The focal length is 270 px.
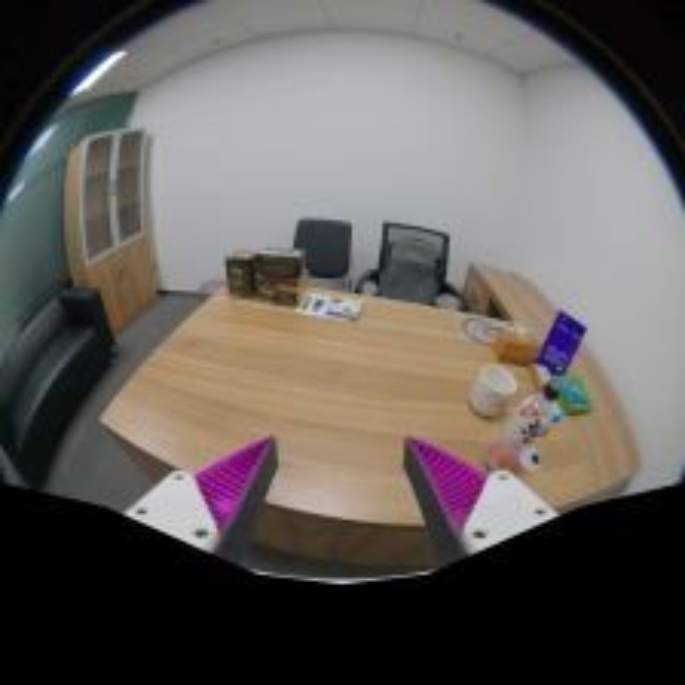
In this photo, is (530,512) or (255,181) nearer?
(530,512)

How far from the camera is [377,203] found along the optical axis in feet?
5.482

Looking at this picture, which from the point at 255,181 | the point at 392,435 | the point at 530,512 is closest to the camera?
the point at 530,512

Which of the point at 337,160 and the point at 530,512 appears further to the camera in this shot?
the point at 337,160

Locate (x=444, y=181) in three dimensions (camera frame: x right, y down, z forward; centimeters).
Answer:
(70.2, -110.0, 150.4)

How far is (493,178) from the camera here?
55.15 inches

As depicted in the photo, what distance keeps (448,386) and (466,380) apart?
6.4 centimetres

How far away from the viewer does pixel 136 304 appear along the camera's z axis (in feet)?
6.178

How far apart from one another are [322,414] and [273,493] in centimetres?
19.0

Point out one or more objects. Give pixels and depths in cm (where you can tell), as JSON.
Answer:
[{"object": "large oval wooden table", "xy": [292, 374], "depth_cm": 59.4}, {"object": "purple box", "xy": [564, 337], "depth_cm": 61.2}, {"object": "black chair", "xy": [44, 368]}, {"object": "white cup", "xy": [496, 389]}, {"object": "wooden cabinet", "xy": [117, 215]}]

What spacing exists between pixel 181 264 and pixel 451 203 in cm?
233.3

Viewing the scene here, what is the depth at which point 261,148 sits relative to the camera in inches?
58.83

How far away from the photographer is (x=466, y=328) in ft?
2.711

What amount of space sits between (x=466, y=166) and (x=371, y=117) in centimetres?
73.2

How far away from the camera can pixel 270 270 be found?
777 millimetres

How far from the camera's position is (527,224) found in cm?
140.3

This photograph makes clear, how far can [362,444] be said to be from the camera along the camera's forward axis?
460mm

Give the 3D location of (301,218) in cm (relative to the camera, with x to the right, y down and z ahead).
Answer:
(-27.7, -81.7, 163.3)
